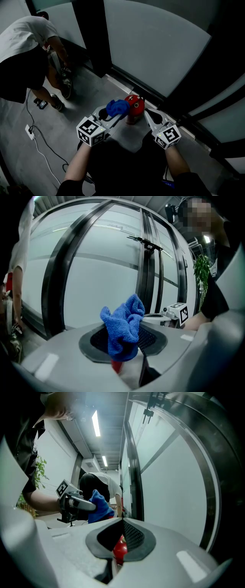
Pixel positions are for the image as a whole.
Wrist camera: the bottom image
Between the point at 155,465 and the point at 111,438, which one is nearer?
the point at 155,465

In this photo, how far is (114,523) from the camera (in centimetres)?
8.6

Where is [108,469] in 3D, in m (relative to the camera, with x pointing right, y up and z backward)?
(-1.337, 1.805, -4.951)

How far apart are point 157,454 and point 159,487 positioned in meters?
0.26

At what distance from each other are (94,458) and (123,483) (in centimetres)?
267.7

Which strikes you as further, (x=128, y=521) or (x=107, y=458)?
(x=107, y=458)

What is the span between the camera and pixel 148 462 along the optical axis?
0.50m

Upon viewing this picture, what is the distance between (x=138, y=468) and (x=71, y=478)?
357.2 centimetres

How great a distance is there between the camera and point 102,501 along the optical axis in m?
0.17

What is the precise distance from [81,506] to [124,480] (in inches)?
76.37

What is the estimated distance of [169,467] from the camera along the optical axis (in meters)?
0.27

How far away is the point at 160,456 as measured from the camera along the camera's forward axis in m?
0.33

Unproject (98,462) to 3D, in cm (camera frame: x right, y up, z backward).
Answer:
(-193.4, 210.2, -406.0)

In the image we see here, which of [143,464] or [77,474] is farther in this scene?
[77,474]

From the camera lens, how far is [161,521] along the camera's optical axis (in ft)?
1.09

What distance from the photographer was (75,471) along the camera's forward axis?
2.62 m

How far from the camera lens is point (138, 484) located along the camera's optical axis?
72.0 cm
